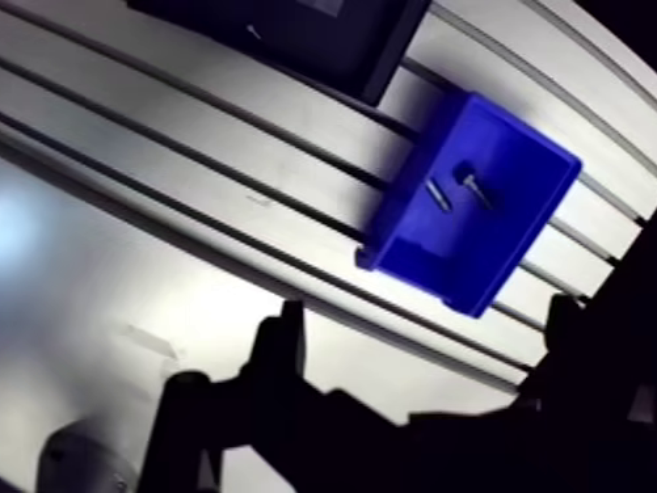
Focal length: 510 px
Please compute the straight-line distance between the bin at (x=416, y=262) and the spot at pixel (x=408, y=361). I need it in millimeters.
Approximately 116 mm.
How far back from the lens is the tray at (x=310, y=26)? I need it in millimeters.
Approximately 358 mm.
What distance separates the bin at (x=416, y=262) from the camera? I need it in millimeters.
Approximately 430 mm.
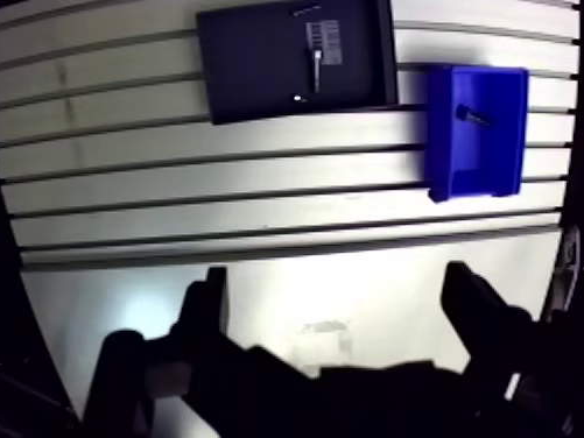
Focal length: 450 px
Please compute the straight-line distance between the dark tray at (x=244, y=59) and the dark bolt at (x=470, y=114). I need it in millimeters.
Approximately 277 mm.
How far back from the lens is the spot at pixel (x=150, y=56)? I need it in millimeters.
Approximately 461 mm.
What distance separates the dark tray at (x=244, y=59) from the camera? I need it in millimeters.
Approximately 468 mm.
